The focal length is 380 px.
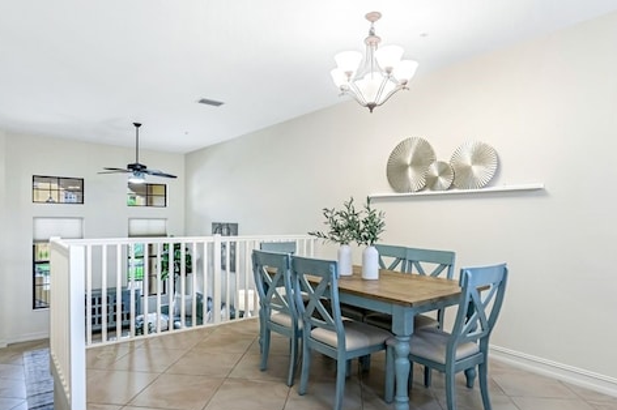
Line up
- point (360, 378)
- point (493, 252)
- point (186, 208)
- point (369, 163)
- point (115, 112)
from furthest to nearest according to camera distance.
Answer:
point (186, 208) → point (115, 112) → point (369, 163) → point (493, 252) → point (360, 378)

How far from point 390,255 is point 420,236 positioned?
593 mm

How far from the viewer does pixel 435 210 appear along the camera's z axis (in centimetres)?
386

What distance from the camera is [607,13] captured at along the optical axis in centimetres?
287

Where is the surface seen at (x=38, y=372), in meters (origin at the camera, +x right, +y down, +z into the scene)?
(-4.04, 2.52, 5.53)

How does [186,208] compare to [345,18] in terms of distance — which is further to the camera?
[186,208]

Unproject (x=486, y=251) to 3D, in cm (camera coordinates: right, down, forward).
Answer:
(162, 43, 347)

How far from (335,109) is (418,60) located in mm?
1558

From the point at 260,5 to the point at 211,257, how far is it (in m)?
5.56

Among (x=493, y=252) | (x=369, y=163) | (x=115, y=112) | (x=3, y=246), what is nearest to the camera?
(x=493, y=252)

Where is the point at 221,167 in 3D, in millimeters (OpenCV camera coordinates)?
(-1701, -713, 7488)

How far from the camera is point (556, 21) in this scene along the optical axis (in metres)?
2.99

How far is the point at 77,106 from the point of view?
5.20 metres

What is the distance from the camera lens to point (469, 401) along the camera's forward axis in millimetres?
2526

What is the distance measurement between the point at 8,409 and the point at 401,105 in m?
5.90

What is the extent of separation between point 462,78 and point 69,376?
13.1ft

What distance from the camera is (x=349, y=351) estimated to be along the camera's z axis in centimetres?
236

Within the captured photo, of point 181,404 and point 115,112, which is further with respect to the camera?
point 115,112

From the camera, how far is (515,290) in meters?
3.27

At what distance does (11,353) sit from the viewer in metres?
6.22

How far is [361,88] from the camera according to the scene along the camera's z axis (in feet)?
9.20

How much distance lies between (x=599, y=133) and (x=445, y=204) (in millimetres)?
1322

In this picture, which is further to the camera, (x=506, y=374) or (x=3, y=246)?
(x=3, y=246)
